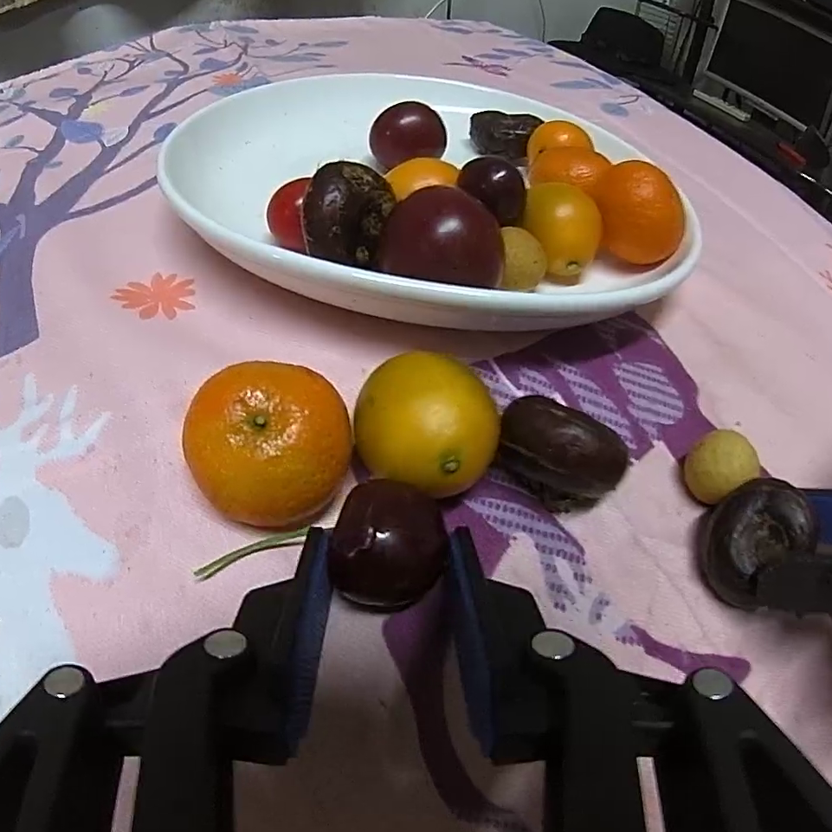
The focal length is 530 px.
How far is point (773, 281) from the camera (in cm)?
23.9
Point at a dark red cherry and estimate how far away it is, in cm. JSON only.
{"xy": [386, 541], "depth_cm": 11.0}
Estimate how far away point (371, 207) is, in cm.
16.5
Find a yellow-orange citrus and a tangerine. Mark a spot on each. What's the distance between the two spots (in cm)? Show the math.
Yellow-orange citrus: at (426, 422), depth ≈ 12.2 cm
Tangerine: at (267, 441), depth ≈ 11.9 cm
Gap in the image plane ≈ 3.7 cm
Depth gap = 12.2 - 11.9 = 0.3 cm
Distance = √(gap in the image plane² + depth gap²) = √(3.7² + 0.3²) = 3.7 cm
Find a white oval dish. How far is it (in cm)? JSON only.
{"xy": [229, 164], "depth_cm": 24.1}
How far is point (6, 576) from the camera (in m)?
0.113
